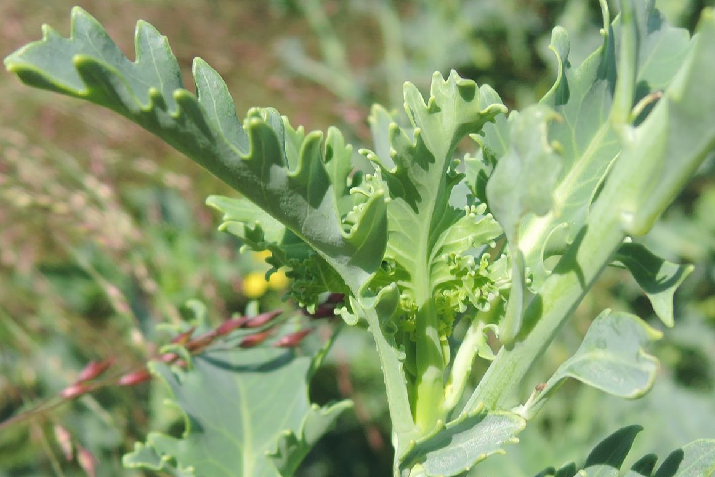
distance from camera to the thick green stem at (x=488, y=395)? 0.12 m.
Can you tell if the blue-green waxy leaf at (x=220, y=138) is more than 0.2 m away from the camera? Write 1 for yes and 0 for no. 0
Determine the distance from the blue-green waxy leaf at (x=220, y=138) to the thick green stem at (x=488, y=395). 0.04 m.
